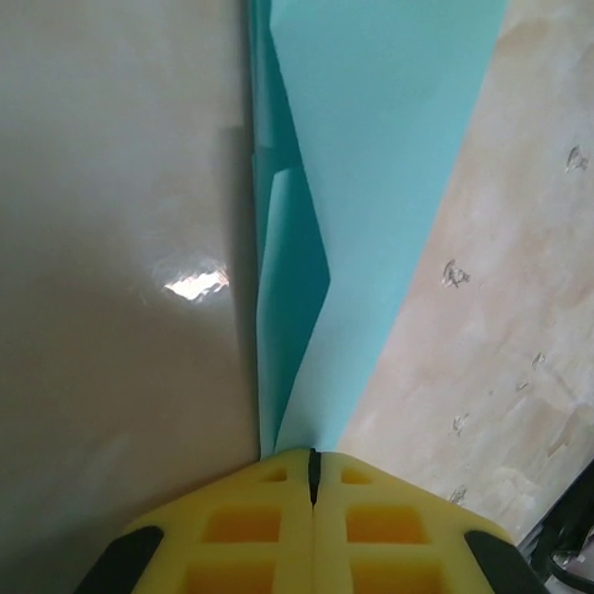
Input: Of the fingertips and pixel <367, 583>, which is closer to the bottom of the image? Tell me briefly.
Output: Pixel <367, 583> is nearer the bottom of the image than the fingertips.
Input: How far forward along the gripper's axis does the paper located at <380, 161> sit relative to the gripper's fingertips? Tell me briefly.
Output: Something like 0.7 centimeters.
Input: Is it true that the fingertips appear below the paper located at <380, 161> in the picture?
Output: Yes.
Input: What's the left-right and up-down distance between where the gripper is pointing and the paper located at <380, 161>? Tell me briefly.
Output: It needs 1.0 centimeters to the right and 5.8 centimeters up.
